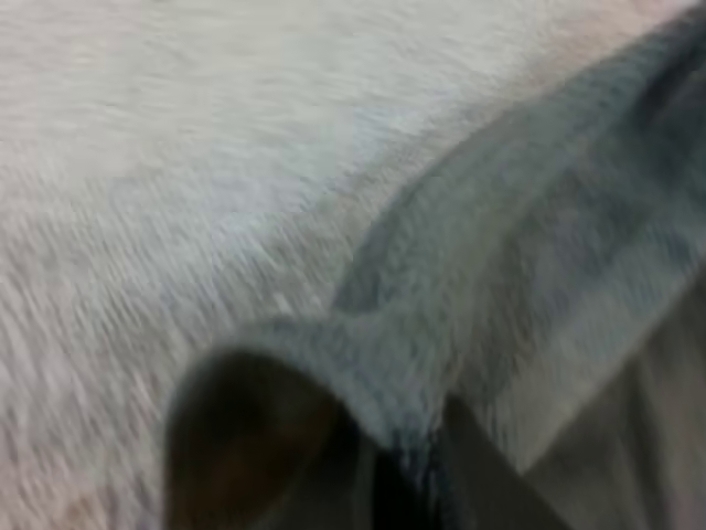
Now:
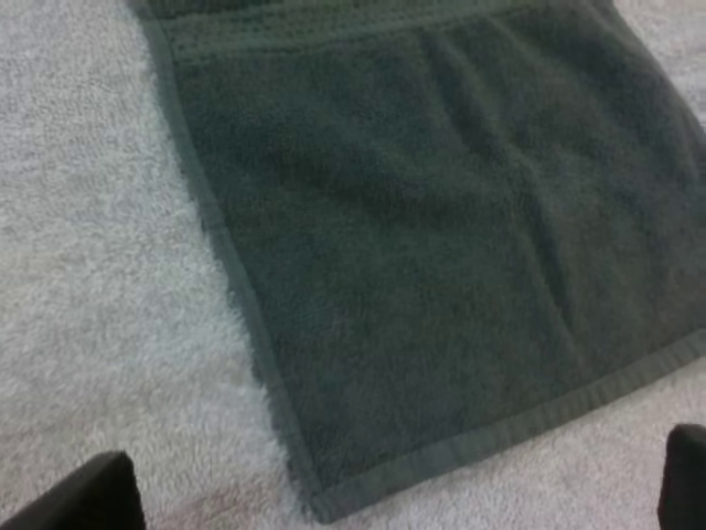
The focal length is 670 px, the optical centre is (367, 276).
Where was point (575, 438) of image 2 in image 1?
out of view
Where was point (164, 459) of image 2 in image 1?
out of view
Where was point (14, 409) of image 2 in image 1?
out of view
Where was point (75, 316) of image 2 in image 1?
out of view
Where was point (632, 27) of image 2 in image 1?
out of view
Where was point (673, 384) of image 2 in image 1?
out of view
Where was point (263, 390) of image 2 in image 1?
out of view
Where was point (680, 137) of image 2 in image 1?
out of view
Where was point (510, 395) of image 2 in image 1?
out of view
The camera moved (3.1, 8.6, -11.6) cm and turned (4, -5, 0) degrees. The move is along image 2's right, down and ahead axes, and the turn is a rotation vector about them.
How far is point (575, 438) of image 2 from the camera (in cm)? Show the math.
Same point in image 1: out of view, so can't triangulate
Estimated depth ≈ 31.2 cm
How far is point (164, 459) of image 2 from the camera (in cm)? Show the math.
Same point in image 1: out of view, so can't triangulate
Estimated depth ≈ 24.4 cm
